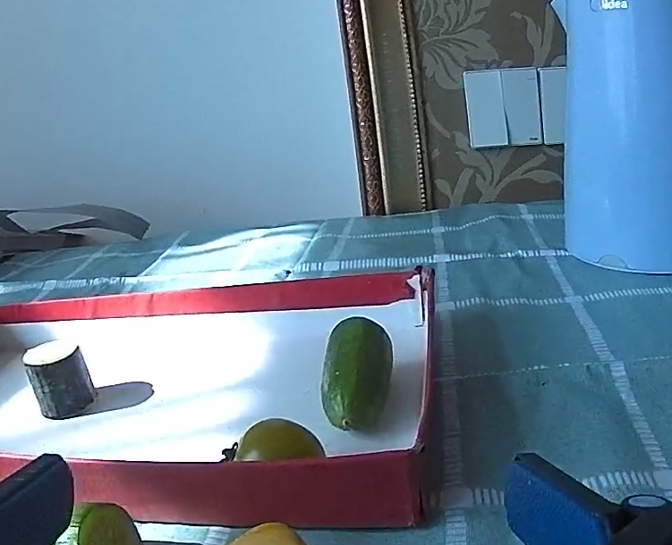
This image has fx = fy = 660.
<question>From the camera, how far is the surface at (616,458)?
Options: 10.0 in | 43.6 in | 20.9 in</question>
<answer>10.0 in</answer>
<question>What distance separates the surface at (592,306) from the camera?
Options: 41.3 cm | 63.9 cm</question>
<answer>41.3 cm</answer>
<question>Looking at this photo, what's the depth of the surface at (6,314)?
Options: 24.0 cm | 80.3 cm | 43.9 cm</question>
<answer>43.9 cm</answer>
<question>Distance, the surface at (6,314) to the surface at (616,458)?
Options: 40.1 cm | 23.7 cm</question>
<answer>40.1 cm</answer>
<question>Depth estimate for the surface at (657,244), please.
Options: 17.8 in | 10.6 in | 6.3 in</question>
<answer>17.8 in</answer>
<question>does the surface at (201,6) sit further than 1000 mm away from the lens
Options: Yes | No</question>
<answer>No</answer>
